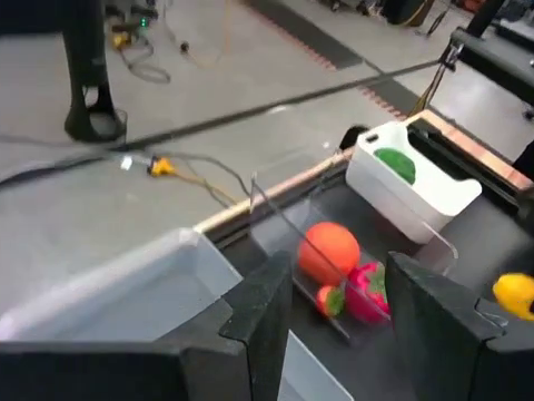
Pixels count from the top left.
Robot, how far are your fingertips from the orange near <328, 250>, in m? 0.317
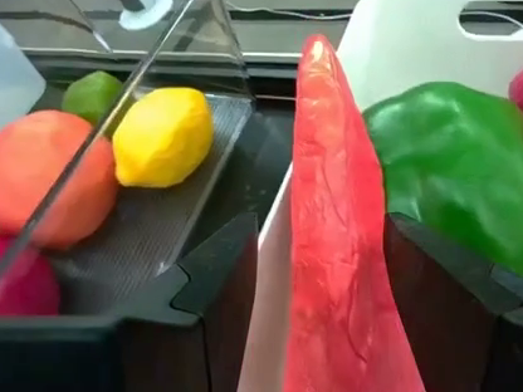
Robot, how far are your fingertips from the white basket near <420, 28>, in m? 0.127
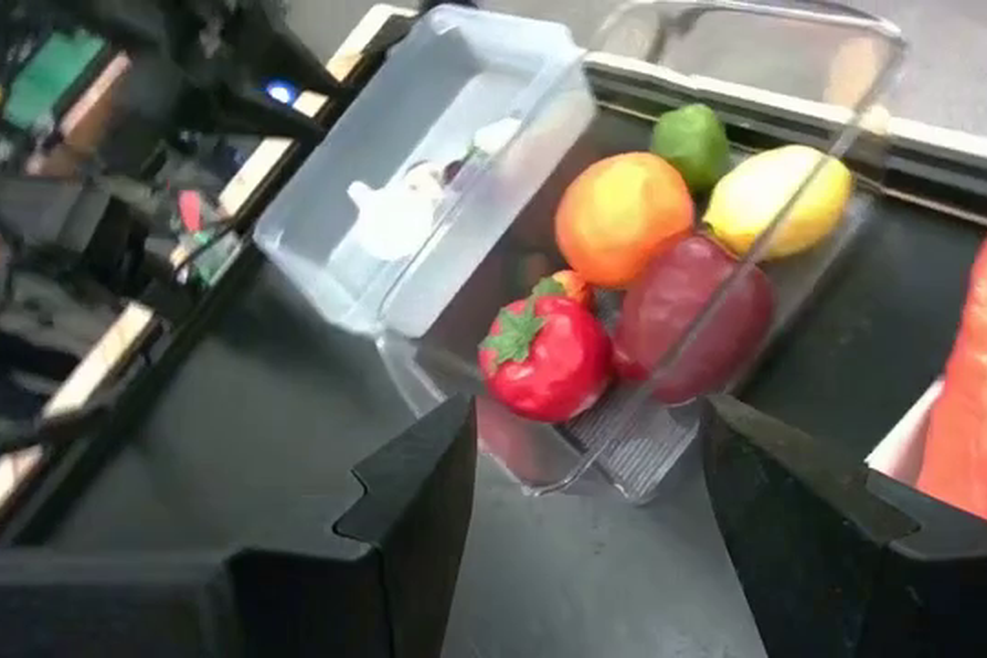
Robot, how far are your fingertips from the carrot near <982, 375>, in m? 0.127
